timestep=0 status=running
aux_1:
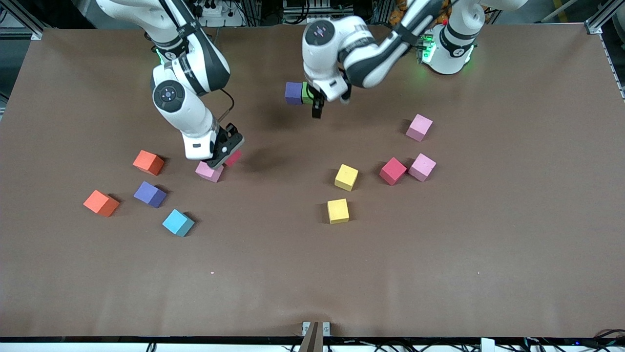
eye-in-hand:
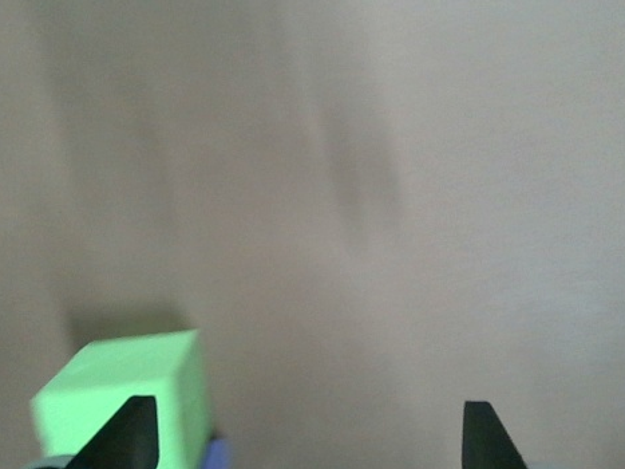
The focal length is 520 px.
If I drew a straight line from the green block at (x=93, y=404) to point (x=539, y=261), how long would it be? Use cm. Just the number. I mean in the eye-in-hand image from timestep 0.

22.2

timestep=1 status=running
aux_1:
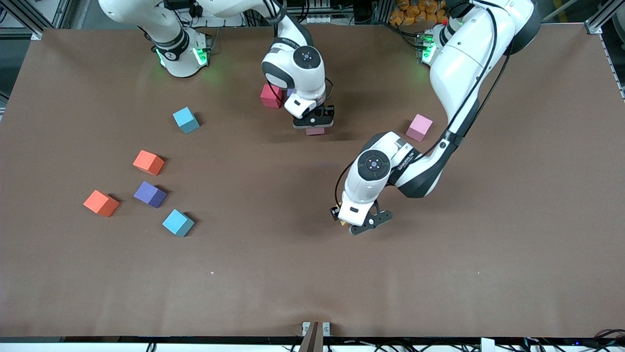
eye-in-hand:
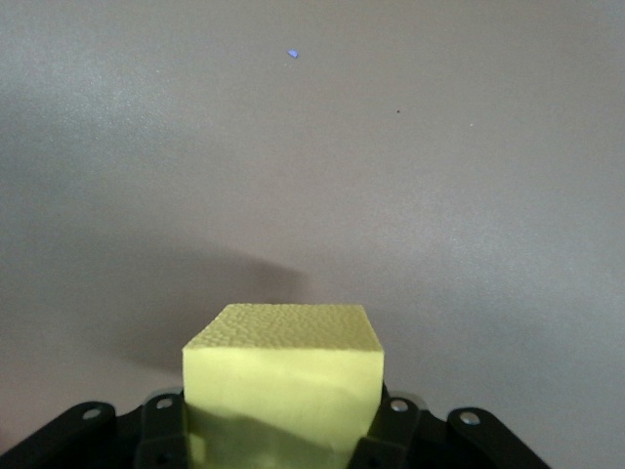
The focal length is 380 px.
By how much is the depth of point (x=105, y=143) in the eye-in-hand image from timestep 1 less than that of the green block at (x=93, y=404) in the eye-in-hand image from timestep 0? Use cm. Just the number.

3.5

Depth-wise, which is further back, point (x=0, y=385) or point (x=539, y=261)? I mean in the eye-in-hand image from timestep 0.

point (x=0, y=385)

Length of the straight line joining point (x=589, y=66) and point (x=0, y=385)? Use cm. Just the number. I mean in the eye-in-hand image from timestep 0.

36.9

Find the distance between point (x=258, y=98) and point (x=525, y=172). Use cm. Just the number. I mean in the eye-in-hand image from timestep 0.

13.8

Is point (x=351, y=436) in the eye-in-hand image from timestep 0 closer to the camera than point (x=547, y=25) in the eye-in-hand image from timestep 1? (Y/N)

N

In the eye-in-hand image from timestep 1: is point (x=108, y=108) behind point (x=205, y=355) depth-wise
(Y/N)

Y

